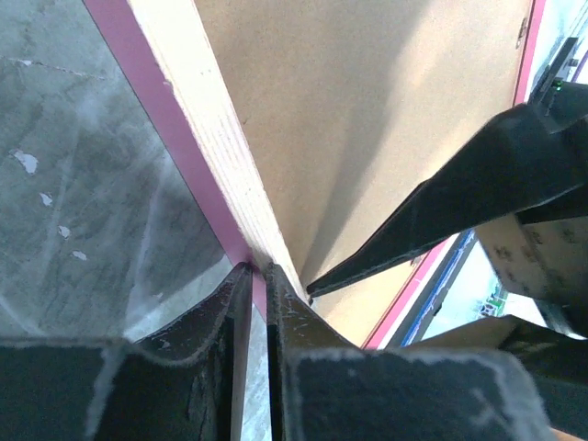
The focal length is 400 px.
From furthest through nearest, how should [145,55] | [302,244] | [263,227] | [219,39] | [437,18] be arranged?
1. [437,18]
2. [302,244]
3. [263,227]
4. [219,39]
5. [145,55]

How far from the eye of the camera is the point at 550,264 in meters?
0.13

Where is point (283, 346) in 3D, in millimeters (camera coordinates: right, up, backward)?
(-2, -23, -73)

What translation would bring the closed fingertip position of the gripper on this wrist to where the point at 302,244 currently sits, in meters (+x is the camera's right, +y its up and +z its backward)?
(0.017, 0.007, -0.033)

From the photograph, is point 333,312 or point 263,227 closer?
point 263,227

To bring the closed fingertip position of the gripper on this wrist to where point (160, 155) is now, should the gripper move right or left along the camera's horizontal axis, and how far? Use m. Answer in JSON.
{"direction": "left", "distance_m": 0.027}

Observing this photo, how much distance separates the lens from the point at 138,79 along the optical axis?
97 millimetres

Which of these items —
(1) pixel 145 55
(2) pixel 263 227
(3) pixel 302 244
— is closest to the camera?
(1) pixel 145 55

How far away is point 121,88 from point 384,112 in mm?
134

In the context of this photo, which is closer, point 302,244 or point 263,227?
point 263,227

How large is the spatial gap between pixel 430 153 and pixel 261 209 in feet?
0.58

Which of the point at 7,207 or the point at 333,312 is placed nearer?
the point at 7,207

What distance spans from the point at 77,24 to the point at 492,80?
0.31 meters

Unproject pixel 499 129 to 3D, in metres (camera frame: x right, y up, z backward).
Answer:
(0.048, 0.021, -0.094)

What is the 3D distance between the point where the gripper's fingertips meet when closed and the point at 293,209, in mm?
32

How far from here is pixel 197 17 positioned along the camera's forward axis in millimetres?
87

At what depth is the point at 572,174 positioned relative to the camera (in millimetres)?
91

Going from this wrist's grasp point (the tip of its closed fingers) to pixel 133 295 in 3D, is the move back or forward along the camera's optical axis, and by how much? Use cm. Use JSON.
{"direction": "back", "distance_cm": 2.1}

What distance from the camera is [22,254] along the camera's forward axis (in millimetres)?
96

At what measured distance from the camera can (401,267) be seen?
30.0cm

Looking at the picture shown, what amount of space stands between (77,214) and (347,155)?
0.12 meters

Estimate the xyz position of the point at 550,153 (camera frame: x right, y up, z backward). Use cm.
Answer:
(5.7, 1.5, -9.1)

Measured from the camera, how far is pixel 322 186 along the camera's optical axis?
0.18m

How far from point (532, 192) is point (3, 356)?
102 mm

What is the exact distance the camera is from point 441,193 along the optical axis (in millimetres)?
121

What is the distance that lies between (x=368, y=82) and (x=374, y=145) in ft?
0.11

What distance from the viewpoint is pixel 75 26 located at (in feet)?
0.29
